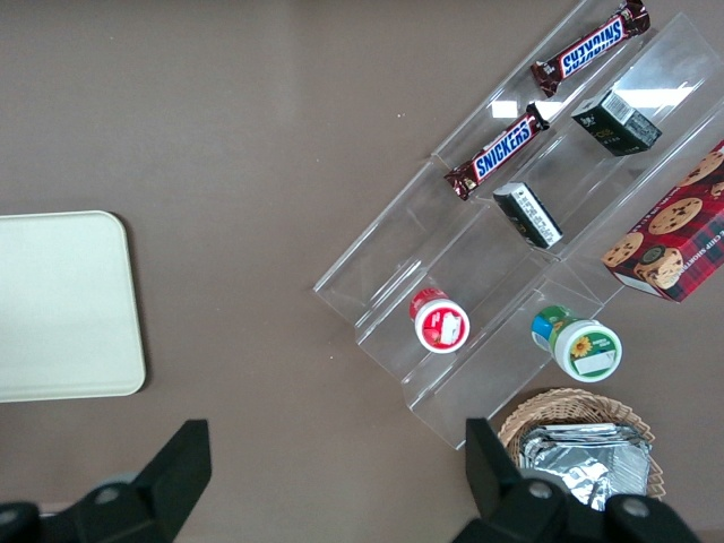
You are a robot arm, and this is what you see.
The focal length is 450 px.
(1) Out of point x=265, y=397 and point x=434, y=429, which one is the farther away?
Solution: Point x=265, y=397 is the more distant one.
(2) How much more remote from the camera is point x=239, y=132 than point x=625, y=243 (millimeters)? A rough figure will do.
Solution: My estimate is 115 millimetres.
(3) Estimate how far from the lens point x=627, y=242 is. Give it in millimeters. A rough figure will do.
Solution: That's 460 millimetres.
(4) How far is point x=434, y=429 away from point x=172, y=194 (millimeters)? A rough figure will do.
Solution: Approximately 454 millimetres.
